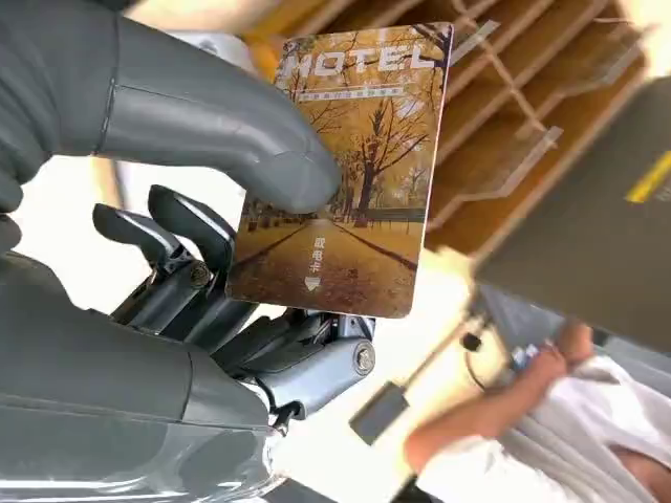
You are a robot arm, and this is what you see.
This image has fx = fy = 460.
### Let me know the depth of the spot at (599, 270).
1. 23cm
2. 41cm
2

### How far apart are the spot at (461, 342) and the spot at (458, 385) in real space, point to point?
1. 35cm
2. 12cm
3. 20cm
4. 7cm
4

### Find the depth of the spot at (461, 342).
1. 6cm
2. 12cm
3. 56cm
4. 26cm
3

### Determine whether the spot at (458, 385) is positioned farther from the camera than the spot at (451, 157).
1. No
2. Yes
2

